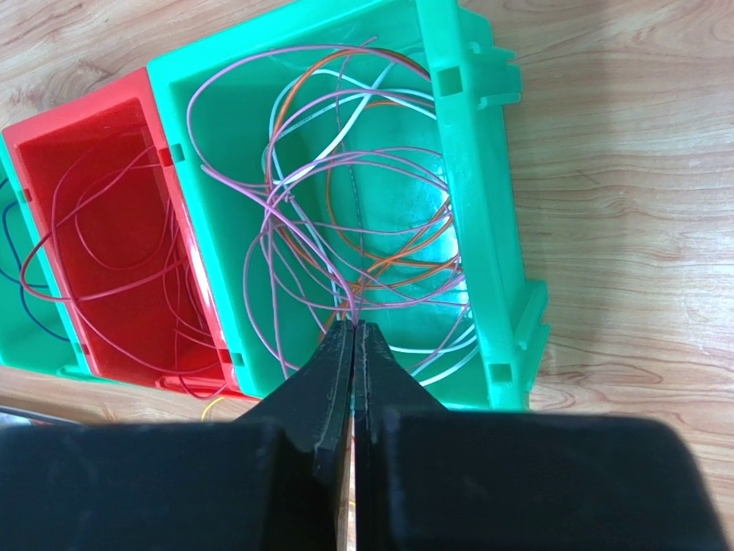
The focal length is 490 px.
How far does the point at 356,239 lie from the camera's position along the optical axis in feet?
0.82

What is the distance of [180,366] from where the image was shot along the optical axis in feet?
0.99

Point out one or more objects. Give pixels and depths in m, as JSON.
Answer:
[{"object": "far-edge bin", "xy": [473, 207], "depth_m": 0.150}]

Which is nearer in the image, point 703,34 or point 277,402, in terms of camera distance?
point 277,402

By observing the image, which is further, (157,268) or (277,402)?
(157,268)

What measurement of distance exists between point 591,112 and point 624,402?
0.13 metres

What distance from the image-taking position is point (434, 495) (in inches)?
1.22

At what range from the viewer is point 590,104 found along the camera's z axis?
19.0 cm

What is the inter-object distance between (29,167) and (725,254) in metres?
0.32

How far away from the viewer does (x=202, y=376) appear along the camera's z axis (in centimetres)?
29.1

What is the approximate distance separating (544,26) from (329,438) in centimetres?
18.6

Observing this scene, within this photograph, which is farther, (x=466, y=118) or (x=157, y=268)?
(x=157, y=268)

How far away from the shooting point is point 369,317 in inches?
10.14

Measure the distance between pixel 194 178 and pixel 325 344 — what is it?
0.11 meters

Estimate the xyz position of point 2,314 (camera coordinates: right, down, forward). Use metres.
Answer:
(-0.250, 0.027, 0.327)

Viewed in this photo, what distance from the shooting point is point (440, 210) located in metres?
0.22

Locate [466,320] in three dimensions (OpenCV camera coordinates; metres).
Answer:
(0.047, 0.021, 0.236)

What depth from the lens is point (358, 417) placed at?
0.08 metres
